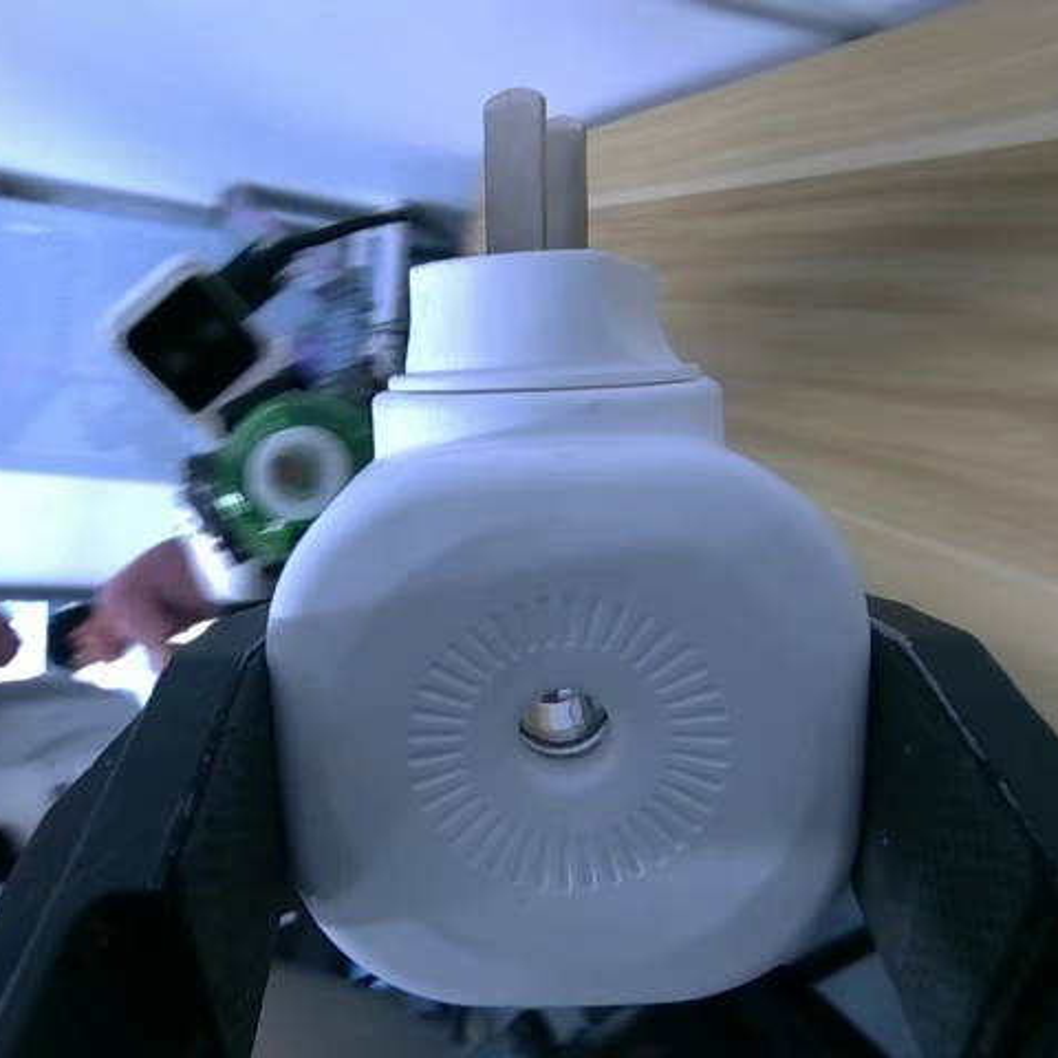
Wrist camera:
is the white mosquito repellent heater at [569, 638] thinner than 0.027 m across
No.
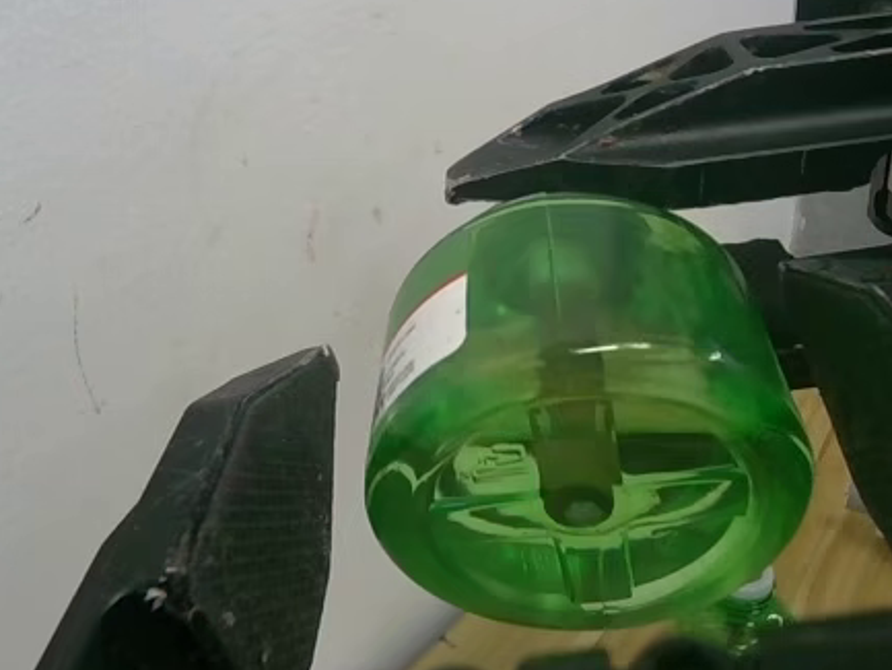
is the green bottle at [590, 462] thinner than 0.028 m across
No.
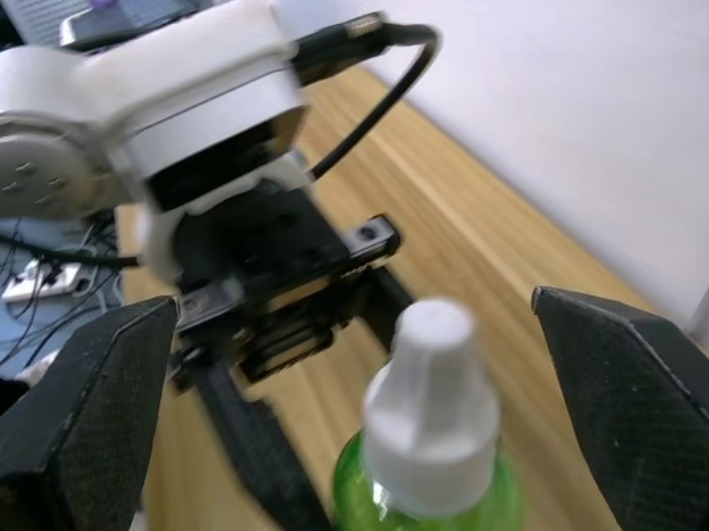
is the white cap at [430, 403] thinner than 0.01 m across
No.
